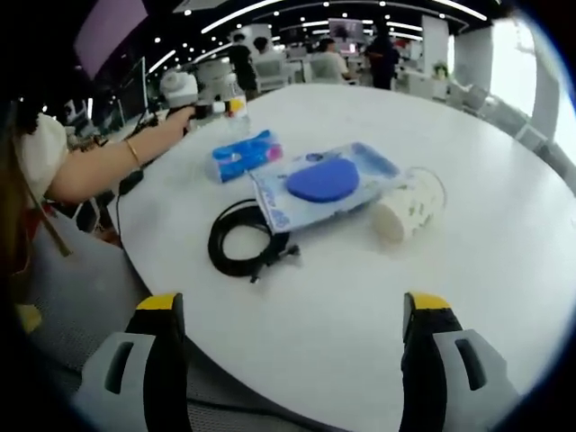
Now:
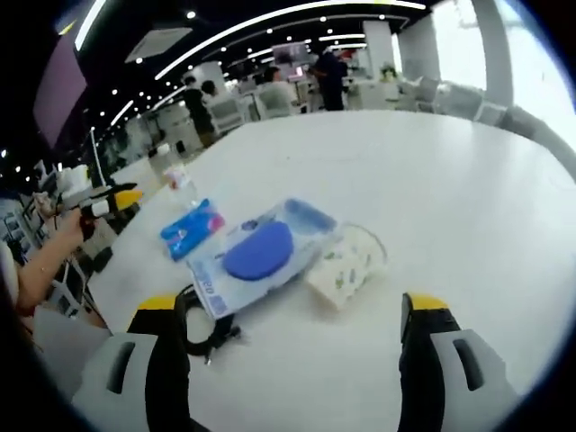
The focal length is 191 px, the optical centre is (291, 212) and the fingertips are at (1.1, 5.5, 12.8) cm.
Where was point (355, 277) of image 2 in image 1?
[423, 211]
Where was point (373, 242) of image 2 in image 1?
[439, 187]
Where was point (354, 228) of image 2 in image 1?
[424, 171]
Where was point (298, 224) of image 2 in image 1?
[363, 164]
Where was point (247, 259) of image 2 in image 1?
[313, 183]
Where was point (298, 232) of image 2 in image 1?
[362, 171]
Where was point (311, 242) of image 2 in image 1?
[374, 182]
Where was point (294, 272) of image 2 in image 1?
[359, 202]
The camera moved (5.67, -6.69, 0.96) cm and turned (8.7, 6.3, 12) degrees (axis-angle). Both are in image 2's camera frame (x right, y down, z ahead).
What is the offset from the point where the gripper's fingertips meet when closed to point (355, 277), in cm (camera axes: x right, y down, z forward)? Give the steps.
In image 1: (423, 211)
Lens distortion: too large to triangulate
Depth by eye: about 17.4 cm
Right of the camera: about 6.4 cm
Down from the camera: about 6.4 cm
From the fingertips = (right, down, depth) - fingertips = (6.4, 6.4, 17.4) - (1.1, 5.5, 12.8) = (5.3, 0.9, 4.6) cm
Would closing now pinch that exact spot? no
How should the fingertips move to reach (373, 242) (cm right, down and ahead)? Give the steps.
In image 1: (439, 187)
Lens distortion: too large to triangulate
Depth by eye: about 18.6 cm
Right of the camera: about 8.6 cm
Down from the camera: about 3.1 cm
From the fingertips = (right, down, depth) - fingertips = (8.6, 3.1, 18.6) - (1.1, 5.5, 12.8) = (7.5, -2.4, 5.8) cm
Would closing now pinch that exact spot? no
